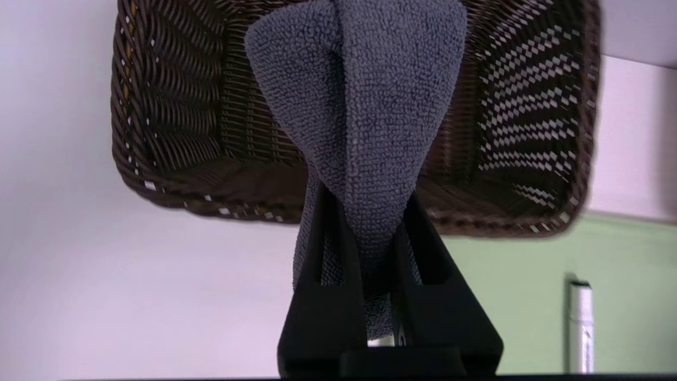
From the camera's point of view, is the towel at (360, 119) more than 160 mm away?
=> no
From the camera's point of view, is the surface at (25, 15) more than 200 mm away?
=> yes
From the camera's point of view, is the surface at (361, 112) more than 200 mm away?
=> no
From the camera's point of view, is the surface at (119, 292) more than 200 mm away?
=> yes
From the camera's point of view, is the surface at (256, 13) more than 170 mm away?
=> yes
From the camera's point of view, is the surface at (225, 241) more than 170 mm away?
=> yes
nearer the camera? the surface at (363, 197) or the surface at (113, 98)
=> the surface at (363, 197)
